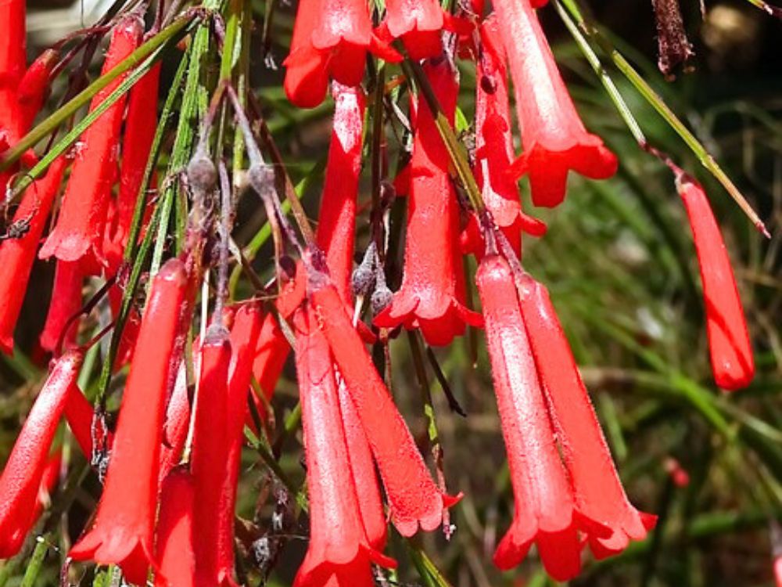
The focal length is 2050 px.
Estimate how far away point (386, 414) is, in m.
0.15
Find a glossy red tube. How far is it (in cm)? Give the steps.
Position in the image: (527, 436)
Opposite edges: (492, 255), (553, 577)
Span in the image = √((553 − 492)² + (577 − 255)²) = 328 px
Physical span ≈ 2.5 cm
Distance from the camera = focal length × physical span / span in the image = 2050 × 2.5 / 328 = 15.6 cm
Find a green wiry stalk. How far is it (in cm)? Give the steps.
Position in the image: (134, 233)
Opposite edges: (101, 402), (185, 57)
Span in the image = √((185 − 101)² + (402 − 57)²) = 355 px
Physical span ≈ 2.8 cm
Distance from the camera = focal length × physical span / span in the image = 2050 × 2.8 / 355 = 16.2 cm
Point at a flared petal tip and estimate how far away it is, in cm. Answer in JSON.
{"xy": [424, 516], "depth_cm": 15.7}
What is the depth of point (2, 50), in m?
0.18
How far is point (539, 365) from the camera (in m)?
0.16
